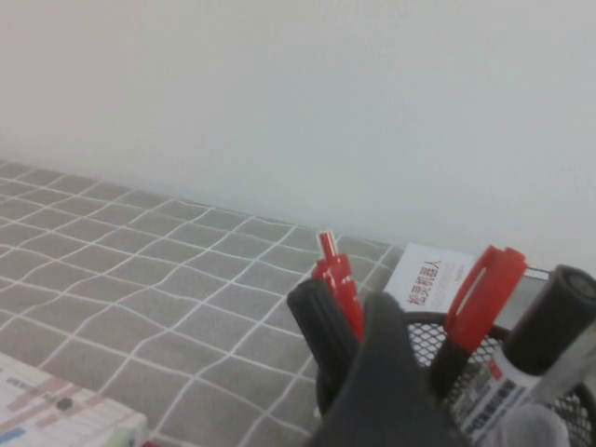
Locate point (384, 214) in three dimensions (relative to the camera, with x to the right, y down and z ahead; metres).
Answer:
(0.080, -0.013, 0.479)

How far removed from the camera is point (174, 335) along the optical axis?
13.63 inches

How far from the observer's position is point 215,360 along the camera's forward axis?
0.33 m

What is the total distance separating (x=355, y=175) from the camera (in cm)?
47.5

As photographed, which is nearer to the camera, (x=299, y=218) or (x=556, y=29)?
(x=556, y=29)

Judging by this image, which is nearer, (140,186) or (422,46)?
(422,46)

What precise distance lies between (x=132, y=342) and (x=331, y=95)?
24.5 centimetres

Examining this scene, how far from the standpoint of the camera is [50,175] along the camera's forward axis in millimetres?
619

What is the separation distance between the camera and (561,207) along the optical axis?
0.42 metres

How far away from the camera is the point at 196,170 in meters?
0.55

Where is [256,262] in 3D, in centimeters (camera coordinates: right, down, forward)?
(-2.6, 2.5, 43.6)

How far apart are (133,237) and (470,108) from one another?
287mm

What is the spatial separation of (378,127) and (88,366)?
10.81 inches

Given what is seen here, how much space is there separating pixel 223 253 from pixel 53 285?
0.412 ft

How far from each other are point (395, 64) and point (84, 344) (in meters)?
0.29

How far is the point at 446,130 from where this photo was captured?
0.43 metres

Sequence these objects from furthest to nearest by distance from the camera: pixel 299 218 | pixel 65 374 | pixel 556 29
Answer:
pixel 299 218
pixel 556 29
pixel 65 374

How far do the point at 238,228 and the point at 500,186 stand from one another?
218 mm

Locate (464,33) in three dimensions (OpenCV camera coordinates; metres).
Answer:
(0.120, -0.135, 0.391)

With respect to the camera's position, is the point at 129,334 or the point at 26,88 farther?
the point at 26,88

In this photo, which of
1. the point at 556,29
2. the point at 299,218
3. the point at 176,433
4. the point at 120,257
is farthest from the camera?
the point at 299,218

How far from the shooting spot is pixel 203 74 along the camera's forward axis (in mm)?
495

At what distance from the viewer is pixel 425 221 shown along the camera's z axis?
46.7cm
